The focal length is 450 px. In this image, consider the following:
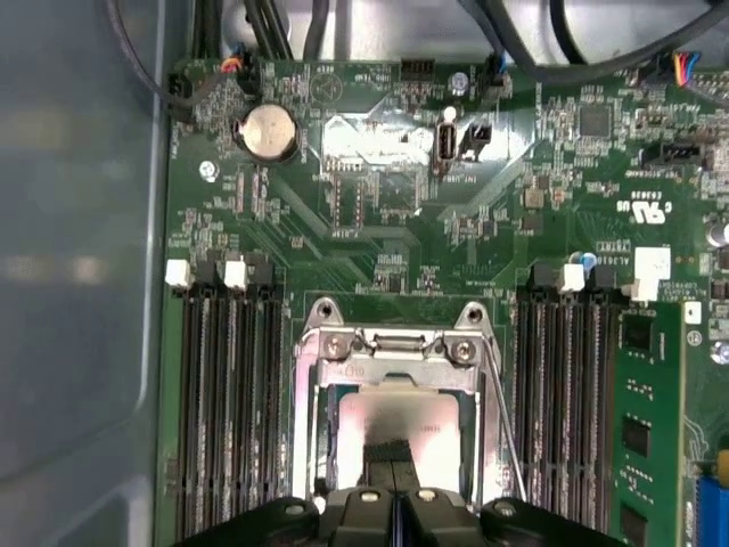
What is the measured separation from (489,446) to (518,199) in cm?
9.2

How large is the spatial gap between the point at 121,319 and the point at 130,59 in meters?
0.083

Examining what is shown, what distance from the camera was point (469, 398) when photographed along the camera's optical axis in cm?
16.4

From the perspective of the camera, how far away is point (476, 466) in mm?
165

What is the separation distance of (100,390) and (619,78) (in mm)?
213

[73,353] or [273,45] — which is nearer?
[73,353]

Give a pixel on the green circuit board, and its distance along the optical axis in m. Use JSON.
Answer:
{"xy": [376, 147], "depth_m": 0.172}

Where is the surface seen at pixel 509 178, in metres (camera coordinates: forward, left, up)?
(0.170, -0.056, 0.038)

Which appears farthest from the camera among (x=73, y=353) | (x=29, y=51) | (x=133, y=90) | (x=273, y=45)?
(x=273, y=45)

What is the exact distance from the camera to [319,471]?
16.0cm

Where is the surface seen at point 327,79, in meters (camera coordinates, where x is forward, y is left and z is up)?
(0.173, 0.013, 0.076)

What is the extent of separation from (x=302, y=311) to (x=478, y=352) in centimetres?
6.7

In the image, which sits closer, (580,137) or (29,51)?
(29,51)

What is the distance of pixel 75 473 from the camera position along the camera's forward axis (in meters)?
0.129

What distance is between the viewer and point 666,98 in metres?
0.169

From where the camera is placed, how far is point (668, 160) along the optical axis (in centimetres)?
16.4

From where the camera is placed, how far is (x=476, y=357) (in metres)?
0.163

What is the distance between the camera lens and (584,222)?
0.169 metres

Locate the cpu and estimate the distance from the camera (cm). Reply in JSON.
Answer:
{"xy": [399, 419], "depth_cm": 16.1}
